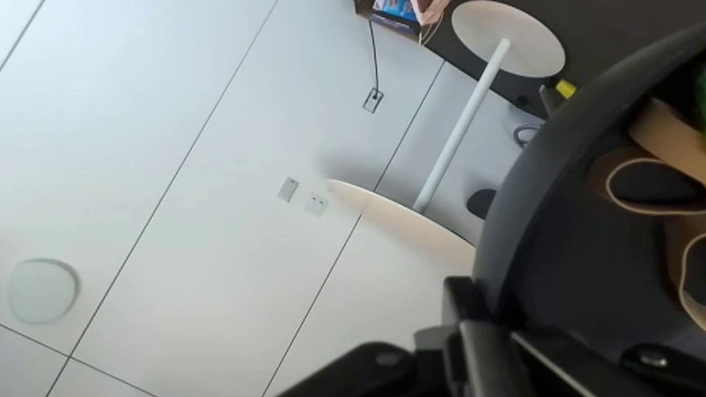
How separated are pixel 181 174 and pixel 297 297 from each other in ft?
2.85

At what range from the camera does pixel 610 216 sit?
0.630ft

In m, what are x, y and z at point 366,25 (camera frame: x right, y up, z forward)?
(0.082, 0.984, 3.496)

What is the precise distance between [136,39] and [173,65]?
22.0 cm

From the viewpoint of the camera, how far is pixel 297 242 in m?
3.17

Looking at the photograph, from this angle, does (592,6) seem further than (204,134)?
No

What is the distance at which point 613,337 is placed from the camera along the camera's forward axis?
206mm

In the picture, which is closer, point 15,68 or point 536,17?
point 536,17

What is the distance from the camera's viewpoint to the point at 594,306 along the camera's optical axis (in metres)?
0.20

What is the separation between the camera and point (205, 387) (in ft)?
9.79

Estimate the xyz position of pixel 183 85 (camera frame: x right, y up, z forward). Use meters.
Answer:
(-0.876, 0.581, 3.193)

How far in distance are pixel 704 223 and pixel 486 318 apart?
0.10m

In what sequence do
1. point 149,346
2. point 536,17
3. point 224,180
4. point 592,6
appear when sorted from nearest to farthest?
point 592,6, point 536,17, point 149,346, point 224,180

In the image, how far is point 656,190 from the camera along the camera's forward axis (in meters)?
0.19

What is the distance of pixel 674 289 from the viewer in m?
0.21

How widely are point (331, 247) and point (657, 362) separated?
310.1 cm

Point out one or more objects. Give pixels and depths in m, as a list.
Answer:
- black bowl [572, 262]: 0.193 m

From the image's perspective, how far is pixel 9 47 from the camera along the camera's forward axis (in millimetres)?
3042
